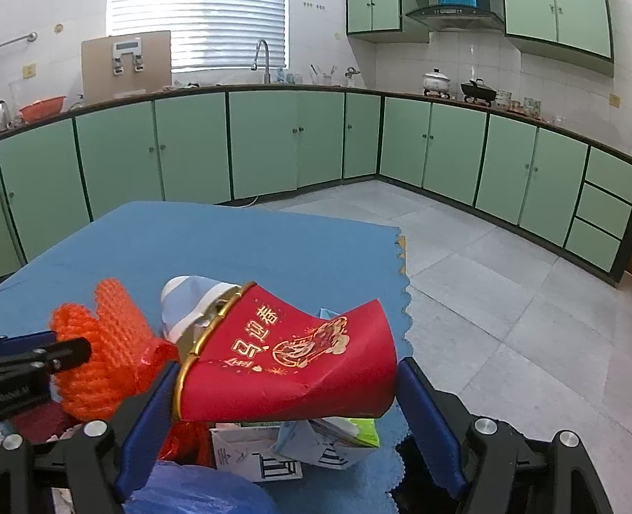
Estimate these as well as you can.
From the look of it, the surface at (x=514, y=251) is 1.645 metres from the camera.
The distance of the surface at (x=332, y=480) from the surface at (x=485, y=446) is about 0.136 metres.
The image puts the surface at (x=485, y=446) at a depth of 0.062 metres.
Of the surface at (x=332, y=480) and the surface at (x=296, y=46), the one in front from the camera's view is the surface at (x=332, y=480).
Of the surface at (x=72, y=287) and the surface at (x=368, y=96), the one sitting further away is the surface at (x=368, y=96).
Looking through the camera, the surface at (x=405, y=391) is about 0.102 metres away.
From the surface at (x=368, y=96) to the surface at (x=514, y=251) it is 1.585 metres.
The surface at (x=405, y=391) lies at a distance from the surface at (x=72, y=287) of about 0.409 metres.
